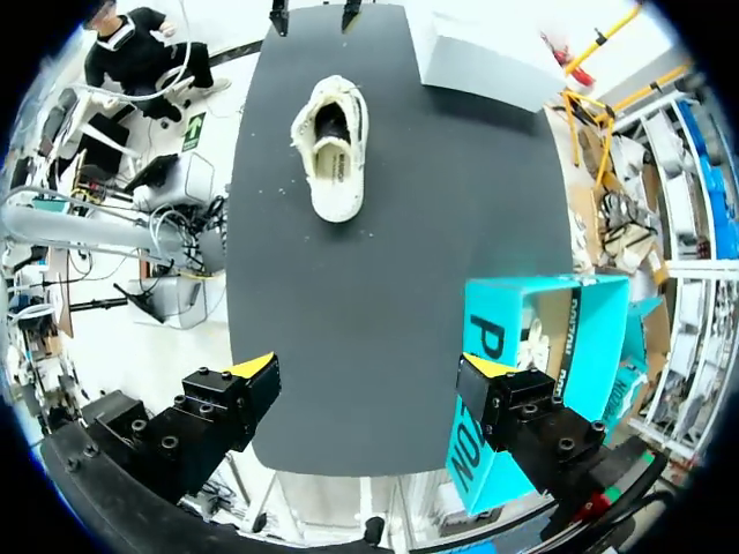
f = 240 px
<question>The spot at pixel (207, 186) is how far from the camera (millimetres)? Digits only.</question>
<answer>936</answer>
<question>The spot at pixel (433, 208) — depth (millimetres)? Digits only.</question>
<answer>378</answer>
<question>Depth reading at the shoe at (331, 149) (millimetres)? Digits only.</question>
<answer>313</answer>
<question>Which is farther away in this picture, the spot at pixel (413, 281) or the spot at pixel (329, 203)?</question>
<answer>spot at pixel (413, 281)</answer>
<question>hey which is further back, the spot at pixel (538, 173) or the shoebox at (543, 347)</question>
<answer>spot at pixel (538, 173)</answer>
<question>how far between the shoebox at (543, 347) and the shoe at (331, 149)
Use millimetres. Digits only.</question>
<answer>441</answer>
<question>How far away does the spot at pixel (403, 320) sit from the point where this was shot (millimetres)? Digits only.</question>
<answer>379</answer>
<question>What's the depth of the spot at pixel (293, 397) in this frame (millimetres)? Digits only.</question>
<answer>374</answer>
